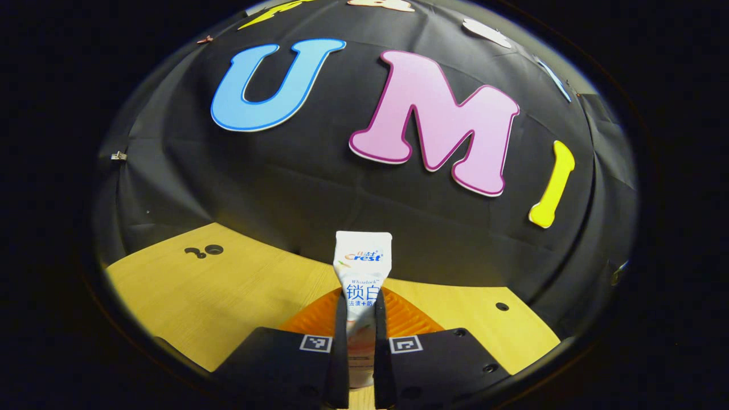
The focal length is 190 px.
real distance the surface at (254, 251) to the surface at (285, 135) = 33 cm
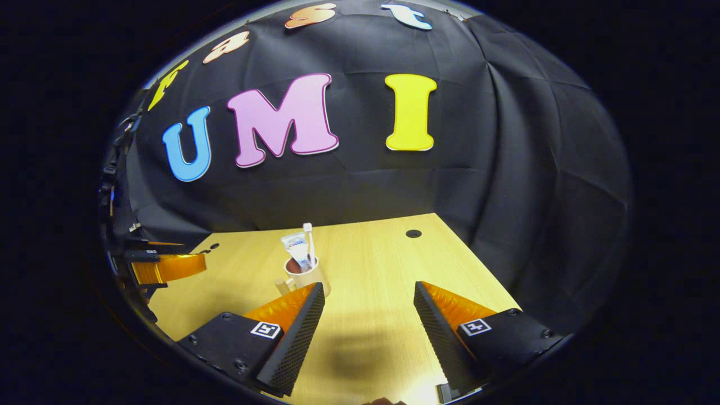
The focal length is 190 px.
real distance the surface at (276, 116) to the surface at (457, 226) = 84 cm
